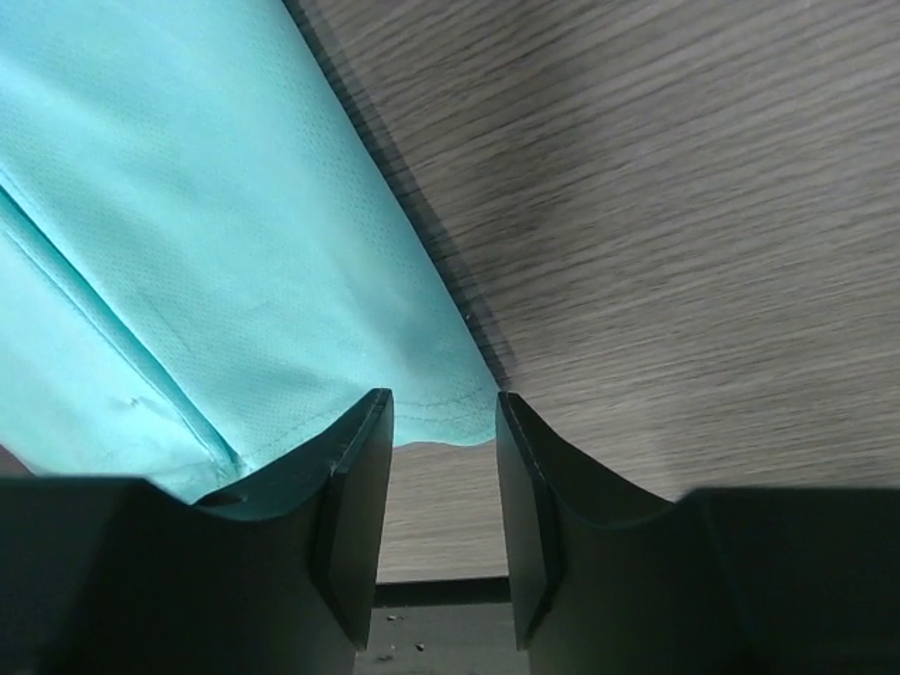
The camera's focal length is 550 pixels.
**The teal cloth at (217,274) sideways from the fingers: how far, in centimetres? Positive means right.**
-6.9

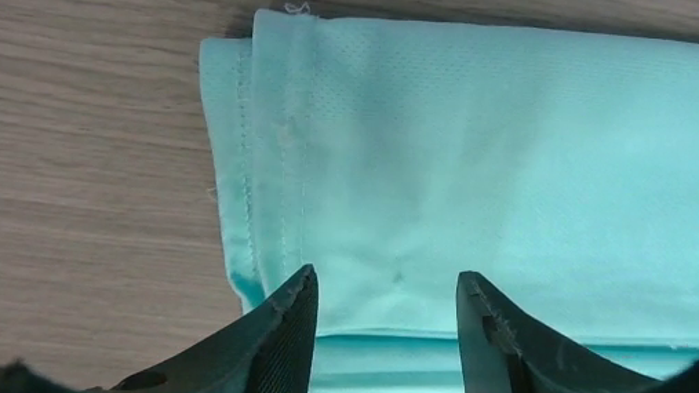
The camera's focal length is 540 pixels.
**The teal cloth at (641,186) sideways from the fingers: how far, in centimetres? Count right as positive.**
8.2

